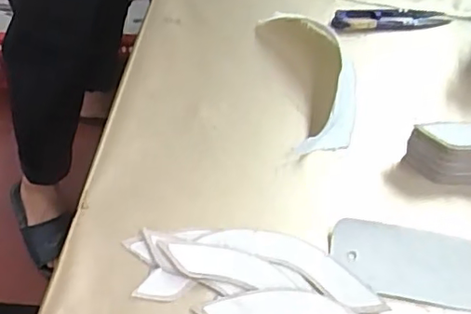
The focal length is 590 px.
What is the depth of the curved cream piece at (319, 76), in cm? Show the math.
Edges: (293, 14), (334, 151)
Real size ~ 11.5 cm
Size in the image = sqrt((334 - 293)**2 + (151 - 14)**2) = 143 px
Distance = focal length * real size / size in the image = 590 * 11.5 / 143 = 47.4 cm
